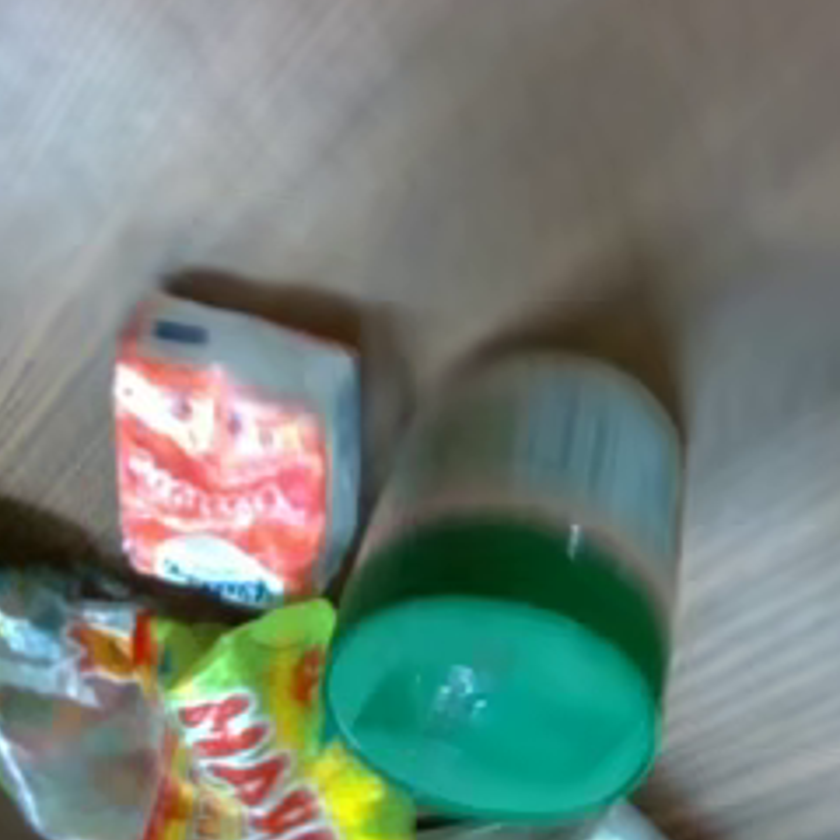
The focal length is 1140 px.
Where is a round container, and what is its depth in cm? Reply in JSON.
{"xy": [505, 610], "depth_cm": 19.6}
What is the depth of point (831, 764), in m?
0.327
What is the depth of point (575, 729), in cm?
21.4
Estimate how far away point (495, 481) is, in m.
0.216
